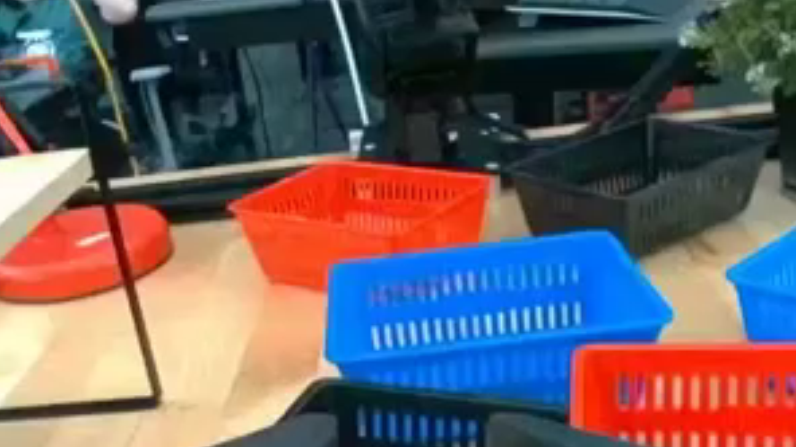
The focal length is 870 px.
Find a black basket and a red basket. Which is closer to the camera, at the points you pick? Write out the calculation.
Black basket: pixel (660, 197), depth ≈ 60.3 cm
Red basket: pixel (367, 197), depth ≈ 68.9 cm
Depths: 60.3 < 68.9
Answer: black basket
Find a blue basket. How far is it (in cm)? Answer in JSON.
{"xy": [509, 311], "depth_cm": 51.9}
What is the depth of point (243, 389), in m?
0.52
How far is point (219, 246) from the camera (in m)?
0.74
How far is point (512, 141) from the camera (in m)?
0.75
